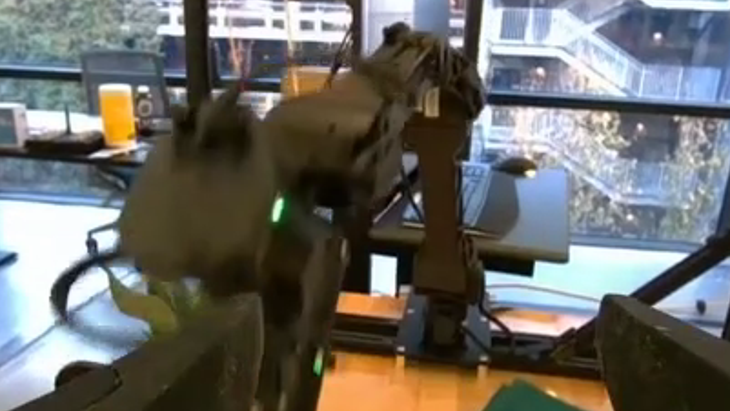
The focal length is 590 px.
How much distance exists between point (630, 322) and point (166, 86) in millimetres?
3406

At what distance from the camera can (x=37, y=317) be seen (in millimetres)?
2547

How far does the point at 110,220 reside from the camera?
3.56 m

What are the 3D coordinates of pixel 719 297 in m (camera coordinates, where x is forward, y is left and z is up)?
(2.856, -1.768, -0.457)

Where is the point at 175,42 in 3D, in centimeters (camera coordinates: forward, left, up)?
(355.7, 112.4, 96.8)

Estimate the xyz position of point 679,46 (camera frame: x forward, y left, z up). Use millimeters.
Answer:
(3281, -1777, 898)

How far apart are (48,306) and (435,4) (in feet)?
7.46

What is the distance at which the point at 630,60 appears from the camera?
10.967 feet

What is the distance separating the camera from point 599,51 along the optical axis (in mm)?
3349

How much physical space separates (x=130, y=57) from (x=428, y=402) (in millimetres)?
2998

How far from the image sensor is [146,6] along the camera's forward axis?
3517mm

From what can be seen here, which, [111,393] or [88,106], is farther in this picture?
[88,106]

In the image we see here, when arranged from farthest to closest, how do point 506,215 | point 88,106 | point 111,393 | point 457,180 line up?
point 88,106, point 506,215, point 457,180, point 111,393

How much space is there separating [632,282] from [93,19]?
11.216 ft

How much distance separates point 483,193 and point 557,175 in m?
0.32

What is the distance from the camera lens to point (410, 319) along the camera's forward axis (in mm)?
833

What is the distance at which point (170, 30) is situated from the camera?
11.617 feet

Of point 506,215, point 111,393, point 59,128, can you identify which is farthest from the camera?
point 59,128

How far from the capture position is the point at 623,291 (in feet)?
9.54

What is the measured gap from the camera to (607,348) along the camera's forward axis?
0.10 metres

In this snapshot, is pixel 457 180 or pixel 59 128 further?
pixel 59 128

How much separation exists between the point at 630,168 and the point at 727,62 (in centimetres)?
76.9

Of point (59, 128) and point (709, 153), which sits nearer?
point (59, 128)
